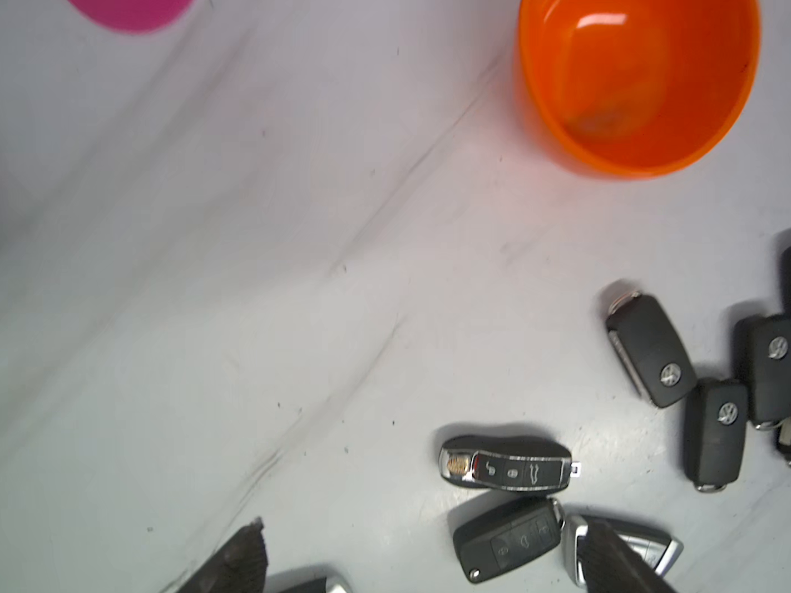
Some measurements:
- If the grey-and-black plastic car key seen at (642,334) were pushed a little toward the right edge of the frame, would it get farther from the centre?
- Yes.
- Pushing the grey-and-black plastic car key seen at (642,334) rightward: does that bring it nearer the image centre?
- No.
- Which side of the image centre is crowded by the orange bowl seen at (634,68), right or left?
- Right.
